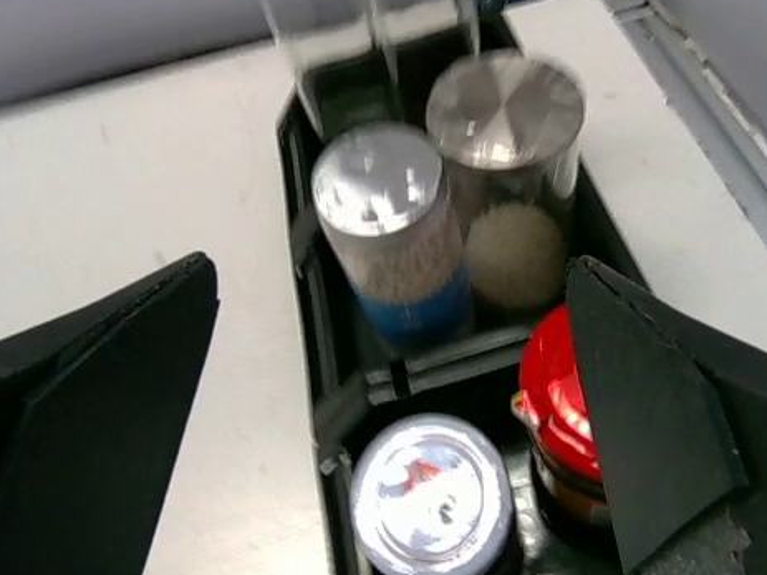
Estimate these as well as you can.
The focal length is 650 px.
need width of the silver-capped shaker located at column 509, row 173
About 6.1 centimetres, judging by the image.
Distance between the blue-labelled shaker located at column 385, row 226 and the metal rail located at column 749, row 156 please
It comes to 31.9 centimetres.
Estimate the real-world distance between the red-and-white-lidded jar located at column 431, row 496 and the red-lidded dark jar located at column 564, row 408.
My estimate is 6.3 centimetres.
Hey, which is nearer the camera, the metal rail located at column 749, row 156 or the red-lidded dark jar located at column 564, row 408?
The closer one is the red-lidded dark jar.
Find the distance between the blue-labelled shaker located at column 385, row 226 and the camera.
Somewhere near 26.3 centimetres.
